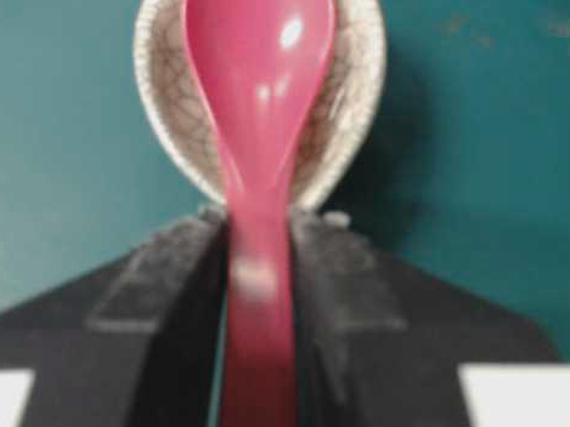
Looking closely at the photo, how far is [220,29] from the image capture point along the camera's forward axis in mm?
185

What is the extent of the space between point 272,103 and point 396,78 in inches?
2.23

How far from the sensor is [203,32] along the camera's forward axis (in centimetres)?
18.5

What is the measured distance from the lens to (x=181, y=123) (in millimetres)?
192

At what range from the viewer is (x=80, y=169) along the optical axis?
0.689 feet

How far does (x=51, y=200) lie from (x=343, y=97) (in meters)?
0.080

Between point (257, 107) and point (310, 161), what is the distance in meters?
0.022

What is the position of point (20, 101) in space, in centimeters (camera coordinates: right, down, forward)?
(-7.5, -3.2, 22.3)

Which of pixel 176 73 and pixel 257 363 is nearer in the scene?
pixel 257 363

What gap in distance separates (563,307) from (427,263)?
33 mm

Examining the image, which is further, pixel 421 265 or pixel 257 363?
pixel 421 265

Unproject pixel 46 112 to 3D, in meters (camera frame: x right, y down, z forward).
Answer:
(-0.067, -0.028, 0.220)

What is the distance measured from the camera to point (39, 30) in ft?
0.773

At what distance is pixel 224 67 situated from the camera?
18.2 centimetres

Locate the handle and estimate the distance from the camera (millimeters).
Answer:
(258, 302), 156 millimeters

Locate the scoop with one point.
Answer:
[258, 36]

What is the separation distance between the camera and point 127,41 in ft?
0.761

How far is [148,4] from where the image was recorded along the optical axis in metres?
0.195

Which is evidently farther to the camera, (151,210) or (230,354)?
(151,210)
